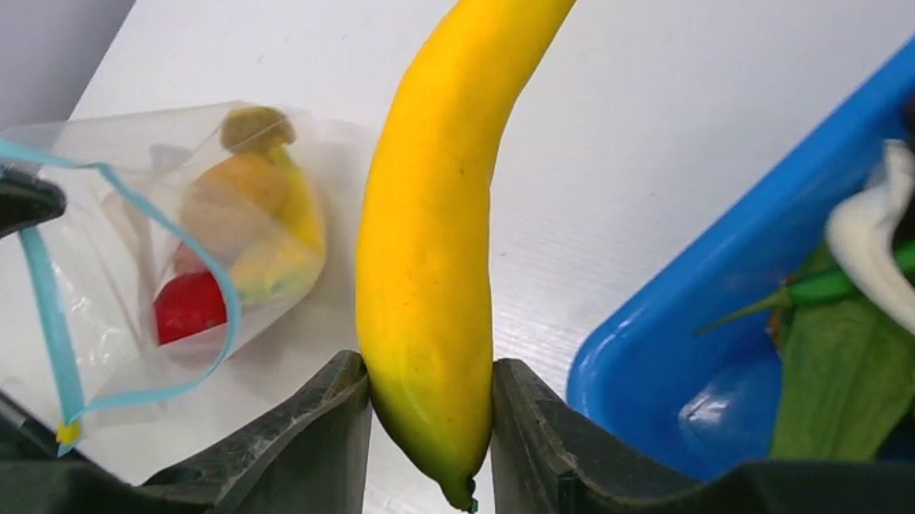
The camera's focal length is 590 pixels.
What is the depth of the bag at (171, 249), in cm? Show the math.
Physical size ≈ 21.5 cm
Endpoints: (35, 292), (321, 203)
Apparent size = √((321 − 35)² + (292 − 203)²) = 300 px
Depth = focal length × physical size ÷ apparent size = 590 × 21.5 ÷ 300 = 42.3 cm
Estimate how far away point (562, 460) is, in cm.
7.8
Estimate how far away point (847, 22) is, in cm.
40.7
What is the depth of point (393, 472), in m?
0.43
